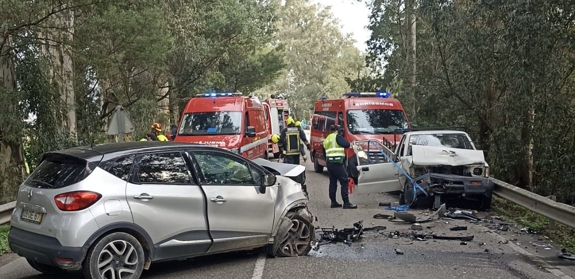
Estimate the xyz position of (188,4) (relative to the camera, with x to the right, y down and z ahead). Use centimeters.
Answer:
(-372, -505, 2152)

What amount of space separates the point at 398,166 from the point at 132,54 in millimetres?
8863

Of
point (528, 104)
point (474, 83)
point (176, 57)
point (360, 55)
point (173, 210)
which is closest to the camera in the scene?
point (173, 210)

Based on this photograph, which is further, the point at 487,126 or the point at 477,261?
the point at 487,126

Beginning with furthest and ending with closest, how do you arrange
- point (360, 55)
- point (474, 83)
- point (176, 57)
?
point (360, 55) → point (176, 57) → point (474, 83)

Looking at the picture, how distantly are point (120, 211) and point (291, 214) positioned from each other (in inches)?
95.0

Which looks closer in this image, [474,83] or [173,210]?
[173,210]

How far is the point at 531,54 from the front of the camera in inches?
472

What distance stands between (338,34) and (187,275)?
71.5m

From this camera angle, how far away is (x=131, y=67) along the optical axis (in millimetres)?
18875

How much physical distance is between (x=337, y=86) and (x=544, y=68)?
2445 inches

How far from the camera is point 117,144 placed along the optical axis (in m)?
6.75

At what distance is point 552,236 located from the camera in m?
9.03

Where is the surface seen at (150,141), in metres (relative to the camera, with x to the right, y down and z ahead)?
(-1.68, 0.03, 7.03)

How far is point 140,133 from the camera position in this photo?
66.5ft

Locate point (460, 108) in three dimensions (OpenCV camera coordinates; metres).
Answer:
(5.33, -0.95, 17.75)

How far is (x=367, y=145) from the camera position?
13.8 m

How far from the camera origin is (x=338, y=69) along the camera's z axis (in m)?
75.1

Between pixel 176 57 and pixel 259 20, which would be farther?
pixel 259 20

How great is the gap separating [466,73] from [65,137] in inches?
427

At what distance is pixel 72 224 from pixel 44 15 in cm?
777

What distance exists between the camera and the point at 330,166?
1196 cm

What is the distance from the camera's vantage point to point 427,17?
16.5 metres
